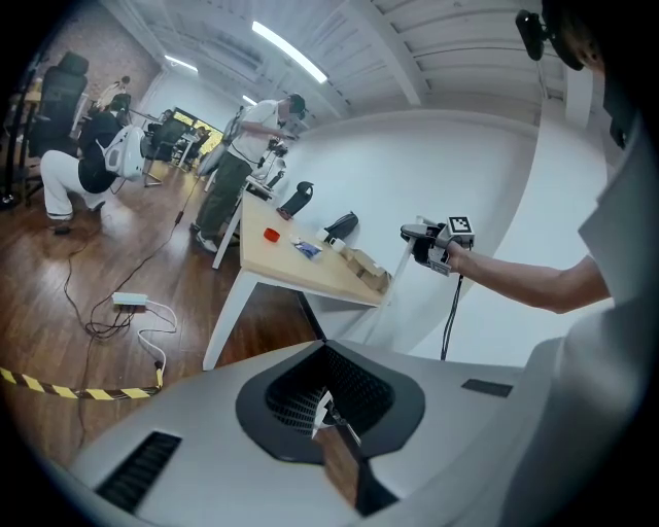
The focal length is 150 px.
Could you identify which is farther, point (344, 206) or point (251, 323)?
point (344, 206)

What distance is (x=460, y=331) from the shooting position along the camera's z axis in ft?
1.767

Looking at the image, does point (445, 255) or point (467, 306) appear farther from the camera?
point (467, 306)

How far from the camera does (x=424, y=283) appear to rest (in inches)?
36.74

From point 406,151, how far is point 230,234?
1881 mm

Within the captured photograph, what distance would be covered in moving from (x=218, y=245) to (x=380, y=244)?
170.6 cm

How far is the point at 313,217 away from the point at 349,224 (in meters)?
0.779

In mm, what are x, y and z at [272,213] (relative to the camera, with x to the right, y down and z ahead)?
(-367, -313, 1013)

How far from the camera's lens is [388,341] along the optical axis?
0.972 m

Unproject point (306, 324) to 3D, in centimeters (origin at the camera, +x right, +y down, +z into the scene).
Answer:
(-19.4, 65.1, 146.5)

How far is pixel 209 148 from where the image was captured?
3619mm

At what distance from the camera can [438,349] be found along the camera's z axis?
22.79 inches

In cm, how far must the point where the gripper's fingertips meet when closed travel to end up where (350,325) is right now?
121.9

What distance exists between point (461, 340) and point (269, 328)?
125.4 cm

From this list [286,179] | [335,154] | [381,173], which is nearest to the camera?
[381,173]

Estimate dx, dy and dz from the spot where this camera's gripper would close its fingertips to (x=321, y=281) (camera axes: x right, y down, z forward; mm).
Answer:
(-24, 32, 477)

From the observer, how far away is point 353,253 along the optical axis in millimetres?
1084

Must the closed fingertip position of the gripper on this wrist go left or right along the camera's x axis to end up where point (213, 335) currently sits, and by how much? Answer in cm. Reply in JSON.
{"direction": "left", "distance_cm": 47.9}

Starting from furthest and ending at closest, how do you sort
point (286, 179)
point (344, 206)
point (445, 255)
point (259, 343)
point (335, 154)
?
point (286, 179), point (335, 154), point (344, 206), point (259, 343), point (445, 255)

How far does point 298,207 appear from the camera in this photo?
5.343ft

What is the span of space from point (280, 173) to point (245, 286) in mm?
3762

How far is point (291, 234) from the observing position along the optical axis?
88.3 cm

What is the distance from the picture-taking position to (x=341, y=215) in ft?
5.671

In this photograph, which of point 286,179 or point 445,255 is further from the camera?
point 286,179

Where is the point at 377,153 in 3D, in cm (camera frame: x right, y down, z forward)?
(61.9, -127.1, 161.5)

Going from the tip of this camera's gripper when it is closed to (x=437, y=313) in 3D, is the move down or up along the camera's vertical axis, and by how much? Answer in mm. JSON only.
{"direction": "down", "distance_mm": 285}

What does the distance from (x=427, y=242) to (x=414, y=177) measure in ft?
3.849
